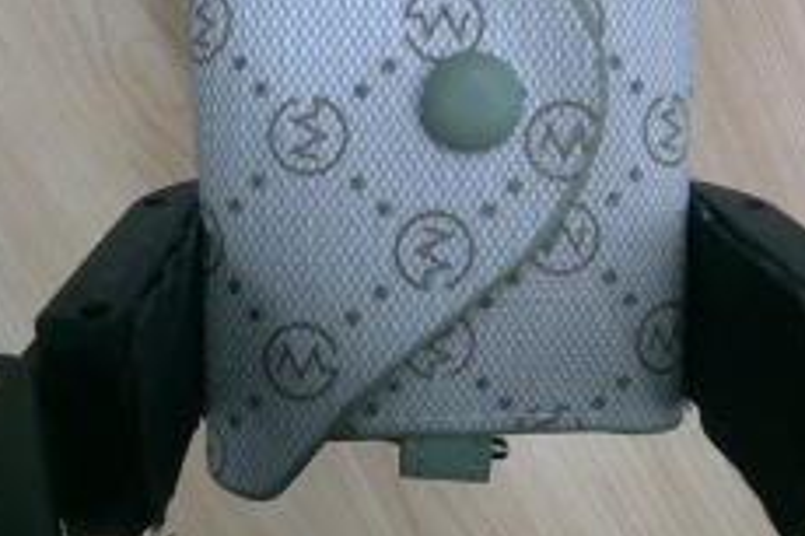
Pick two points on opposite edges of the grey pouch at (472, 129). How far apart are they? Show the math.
Real size ≈ 5.5 cm
Opposite edges: (197, 129), (687, 129)
Size in pixels = 687 - 197 = 490 px
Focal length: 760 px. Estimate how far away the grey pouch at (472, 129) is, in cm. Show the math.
Depth = focal length × real size / size in pixels = 760 × 5.5 / 490 = 8.5 cm
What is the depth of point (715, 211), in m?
0.09
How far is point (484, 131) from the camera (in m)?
0.08
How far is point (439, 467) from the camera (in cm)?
8.7
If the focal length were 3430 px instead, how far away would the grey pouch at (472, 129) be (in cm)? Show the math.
Depth = focal length × real size / size in pixels = 3430 × 5.5 / 490 = 38.5 cm
